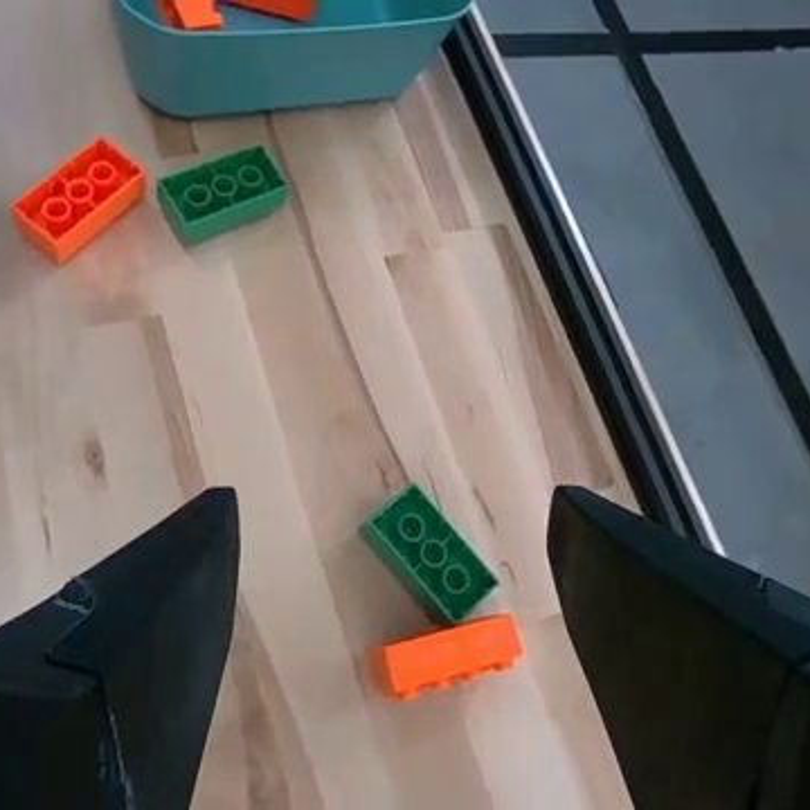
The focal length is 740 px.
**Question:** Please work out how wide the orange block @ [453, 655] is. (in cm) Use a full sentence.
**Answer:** The estimated width of the orange block @ [453, 655] is 2.3 cm.

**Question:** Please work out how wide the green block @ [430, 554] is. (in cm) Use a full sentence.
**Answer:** The estimated width of the green block @ [430, 554] is 3.7 cm.

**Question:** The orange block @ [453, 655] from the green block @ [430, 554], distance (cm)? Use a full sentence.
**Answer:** Measured point to point, the orange block @ [453, 655] and the green block @ [430, 554] are 4.9 cm apart.

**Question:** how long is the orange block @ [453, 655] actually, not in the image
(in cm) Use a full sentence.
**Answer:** Judging from the image, the orange block @ [453, 655] is about 6.8 cm long.

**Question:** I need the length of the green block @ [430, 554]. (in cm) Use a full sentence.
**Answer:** End to end, the green block @ [430, 554] spans about 6.5 cm.

